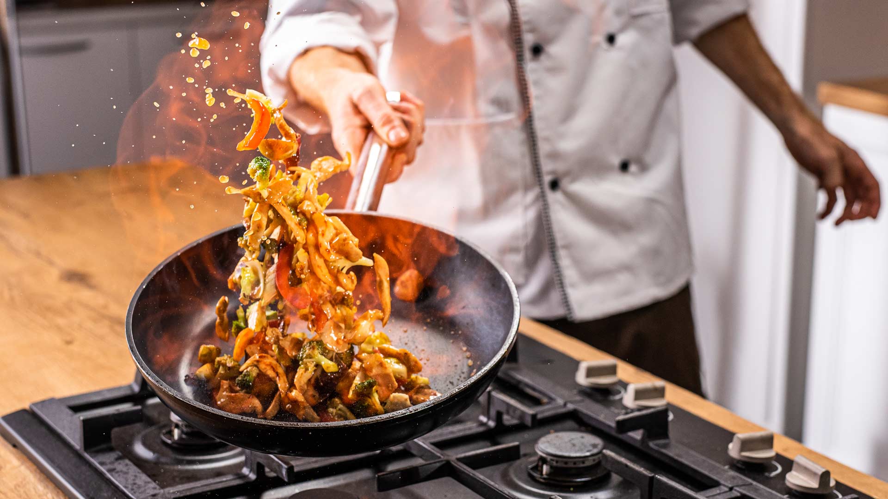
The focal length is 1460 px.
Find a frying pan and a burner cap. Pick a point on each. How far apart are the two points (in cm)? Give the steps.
Frying pan: pixel (422, 327), depth ≈ 110.6 cm
Burner cap: pixel (568, 459), depth ≈ 103.2 cm
Offset in the image plane ≈ 13.8 cm
Depth offset = 110.6 − 103.2 = 7.4 cm
Distance = √(offset in the image plane² + depth offset²) = √(13.8² + 7.4²) = 15.7 cm
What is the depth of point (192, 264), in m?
1.053
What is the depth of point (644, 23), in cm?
157.9
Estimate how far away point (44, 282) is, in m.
1.484
